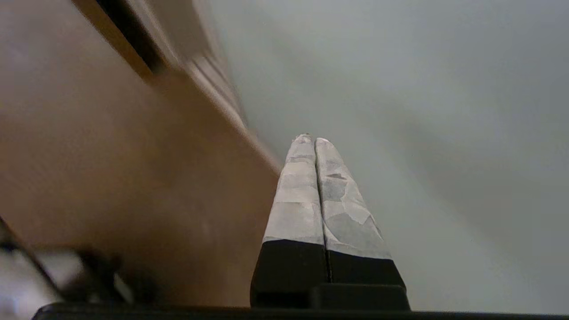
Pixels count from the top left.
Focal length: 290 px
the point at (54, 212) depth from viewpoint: 0.889 meters
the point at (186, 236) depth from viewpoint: 0.865 meters
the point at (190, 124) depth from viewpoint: 0.973 meters
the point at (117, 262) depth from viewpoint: 0.843 meters
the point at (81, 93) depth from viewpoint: 1.007 meters
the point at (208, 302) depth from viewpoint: 0.818 meters
